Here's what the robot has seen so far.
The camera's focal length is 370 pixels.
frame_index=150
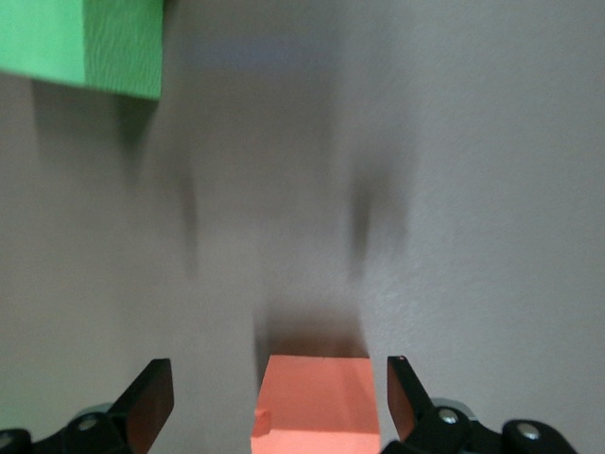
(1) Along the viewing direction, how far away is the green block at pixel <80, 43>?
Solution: ~13.5 centimetres
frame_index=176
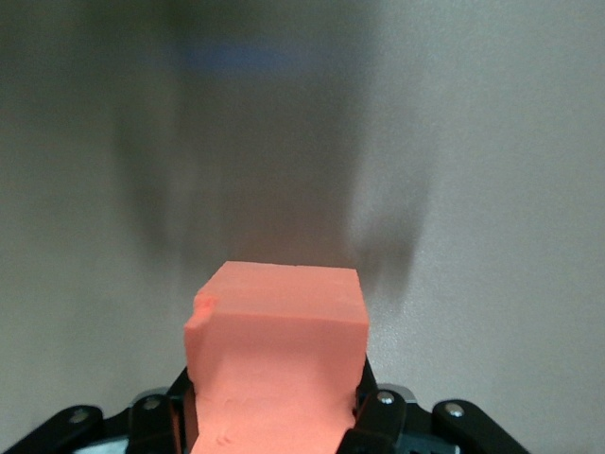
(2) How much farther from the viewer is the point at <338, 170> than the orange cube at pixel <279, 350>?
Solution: ~4.8 centimetres
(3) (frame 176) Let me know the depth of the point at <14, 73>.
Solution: ~16.7 centimetres
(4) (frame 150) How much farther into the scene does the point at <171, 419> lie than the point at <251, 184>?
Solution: ~4.6 centimetres
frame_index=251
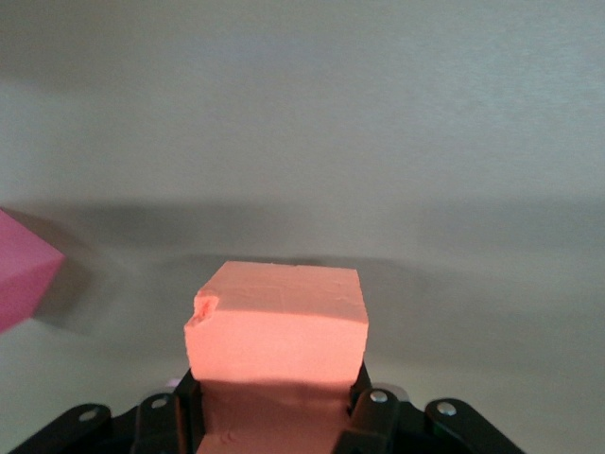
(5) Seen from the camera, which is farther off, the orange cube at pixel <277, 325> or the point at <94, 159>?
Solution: the point at <94, 159>
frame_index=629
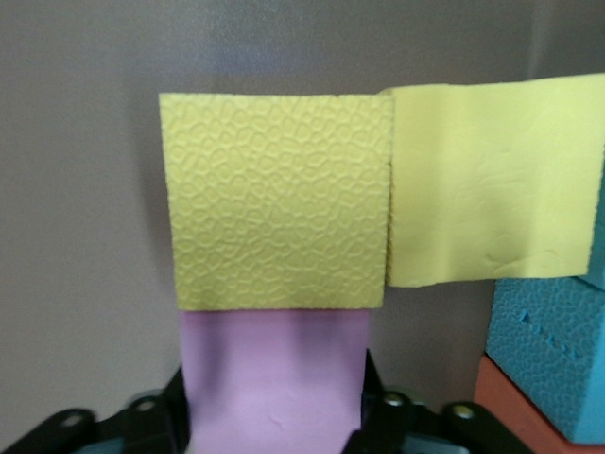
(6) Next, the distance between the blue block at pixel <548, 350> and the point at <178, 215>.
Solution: ~14.2 centimetres
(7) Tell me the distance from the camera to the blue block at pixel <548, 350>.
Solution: ~13.8 centimetres
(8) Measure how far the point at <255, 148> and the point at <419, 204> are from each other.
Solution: ~4.7 centimetres
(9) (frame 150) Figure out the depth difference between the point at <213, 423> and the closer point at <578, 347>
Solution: ~3.8 centimetres
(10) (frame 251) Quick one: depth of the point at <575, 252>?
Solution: ~21.7 centimetres
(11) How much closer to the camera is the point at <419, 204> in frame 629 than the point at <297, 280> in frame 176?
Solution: 4.8 centimetres
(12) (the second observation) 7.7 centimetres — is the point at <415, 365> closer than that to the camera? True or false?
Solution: false
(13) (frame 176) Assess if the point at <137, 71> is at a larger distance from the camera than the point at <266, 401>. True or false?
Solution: true
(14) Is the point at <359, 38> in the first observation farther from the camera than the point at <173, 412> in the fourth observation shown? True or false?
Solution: true
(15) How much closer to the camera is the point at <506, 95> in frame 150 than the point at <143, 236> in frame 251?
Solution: 6.6 centimetres
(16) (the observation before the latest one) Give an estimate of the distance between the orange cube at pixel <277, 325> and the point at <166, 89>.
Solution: ~17.3 centimetres
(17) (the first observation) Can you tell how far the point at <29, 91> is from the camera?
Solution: ~20.1 centimetres
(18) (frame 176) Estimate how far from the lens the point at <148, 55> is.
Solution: ~16.1 centimetres
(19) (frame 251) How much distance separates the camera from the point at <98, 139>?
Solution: ~23.2 centimetres
